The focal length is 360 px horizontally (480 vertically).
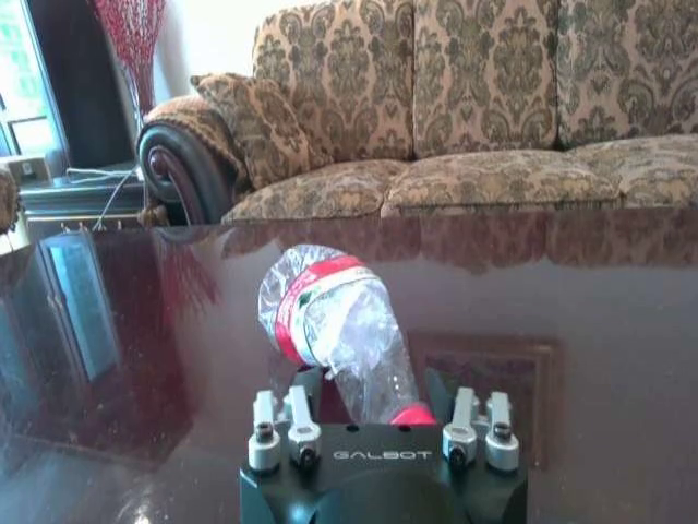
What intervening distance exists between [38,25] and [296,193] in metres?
1.787

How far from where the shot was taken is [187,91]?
81.47 inches

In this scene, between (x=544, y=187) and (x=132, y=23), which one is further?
(x=132, y=23)

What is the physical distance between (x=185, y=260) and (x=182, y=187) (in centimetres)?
70.8

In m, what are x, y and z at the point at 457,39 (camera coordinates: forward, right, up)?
(1.338, 0.401, 0.645)

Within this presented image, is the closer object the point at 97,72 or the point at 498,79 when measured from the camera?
the point at 498,79

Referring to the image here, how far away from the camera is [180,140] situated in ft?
3.752

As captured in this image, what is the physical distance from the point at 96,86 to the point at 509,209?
2.377 metres

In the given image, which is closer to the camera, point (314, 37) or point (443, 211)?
point (443, 211)

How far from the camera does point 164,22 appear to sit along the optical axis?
2.016 m

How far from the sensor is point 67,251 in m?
0.669

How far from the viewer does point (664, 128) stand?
1137 mm

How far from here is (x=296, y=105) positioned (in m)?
1.546

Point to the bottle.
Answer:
(333, 329)

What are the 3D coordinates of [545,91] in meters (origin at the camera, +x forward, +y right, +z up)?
(1.261, 0.695, 0.472)

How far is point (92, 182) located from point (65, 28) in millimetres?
929

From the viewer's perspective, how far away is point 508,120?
1.293 metres

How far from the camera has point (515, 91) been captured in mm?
1285
